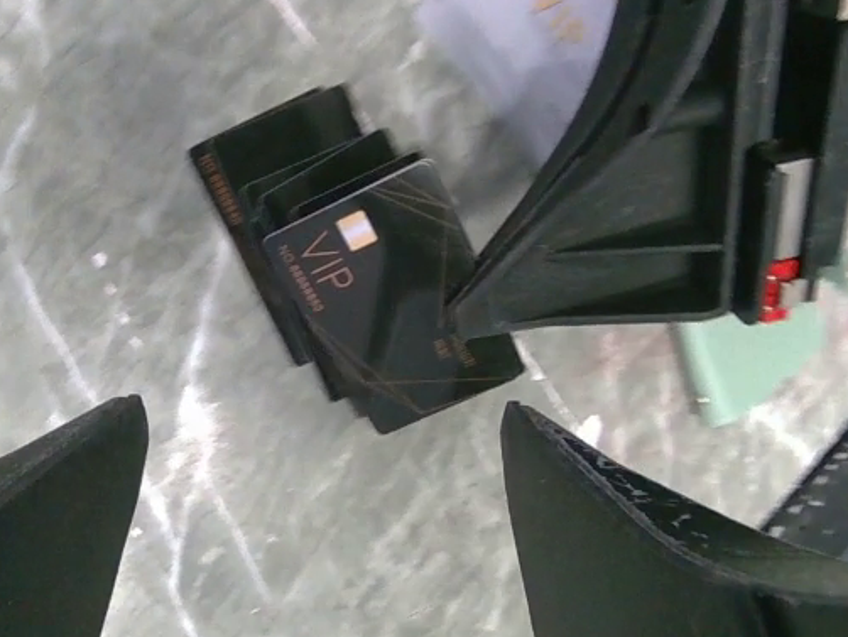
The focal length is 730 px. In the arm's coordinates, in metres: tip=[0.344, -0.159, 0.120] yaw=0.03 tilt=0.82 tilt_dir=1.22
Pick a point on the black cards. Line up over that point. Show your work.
Black cards: at (365, 288)
Spot straight below the gripper: (214, 337)
Gap right in the image ≈ 0.047 m
Gap up in the image ≈ 0.019 m
Image right, in the arm's axes = (cos(yaw), sin(yaw)) = (cos(0.03), sin(0.03)) = (1.000, 0.030)
Image up, in the arm's axes = (-sin(yaw), cos(yaw)) = (-0.030, 1.000)
Move = gap right × image right + gap up × image up = 0.047 × (1.000, 0.030) + 0.019 × (-0.030, 1.000) = (0.046, 0.020) m
Target = tip + move = (0.344, -0.159) + (0.046, 0.020) = (0.390, -0.139) m
Distance to move = √(0.046² + 0.020²) = 0.050 m
Lined up before moving (within 0.02 m)? 0.050 ≥ 0.02, so no
